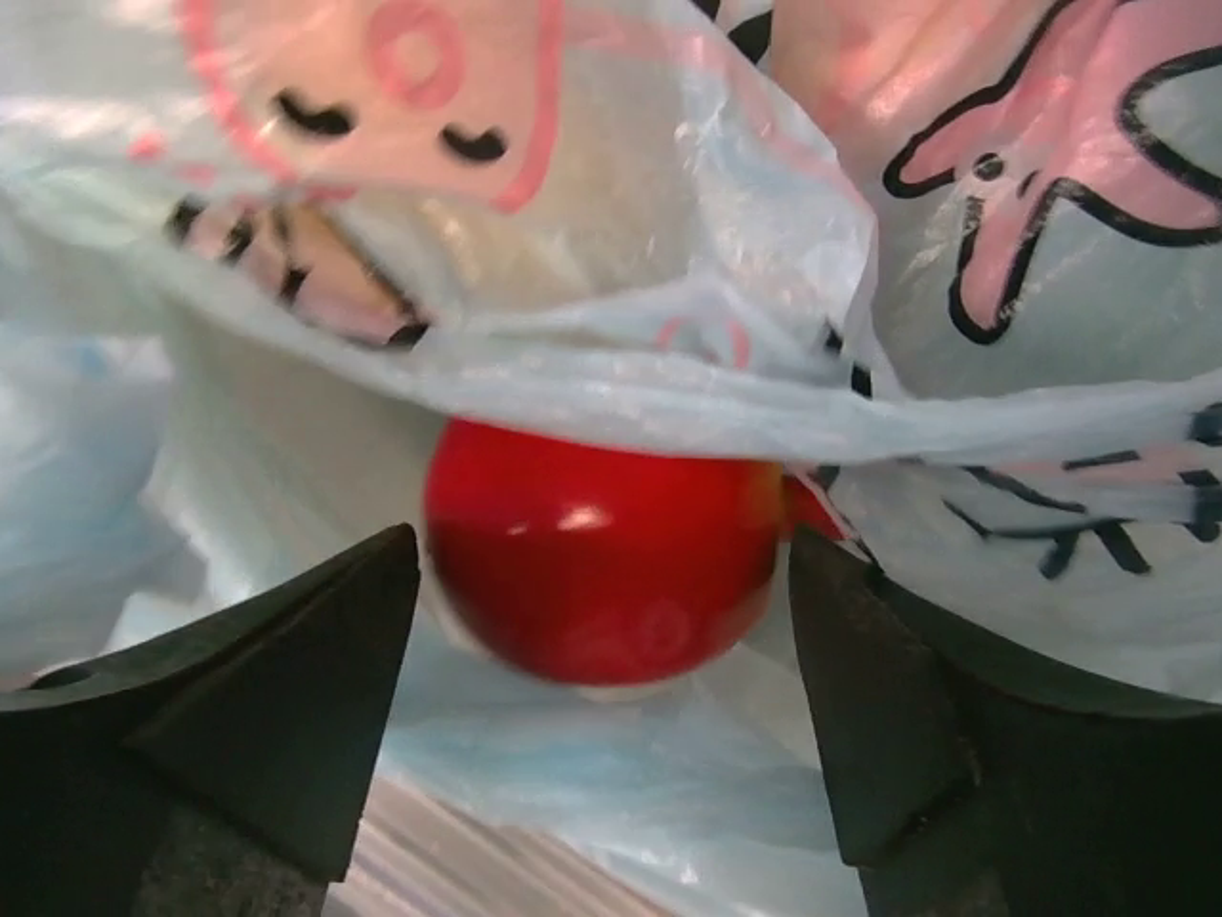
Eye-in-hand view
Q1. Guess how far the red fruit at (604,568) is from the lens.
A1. 12.4 cm.

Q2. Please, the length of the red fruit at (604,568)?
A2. 6.3 cm.

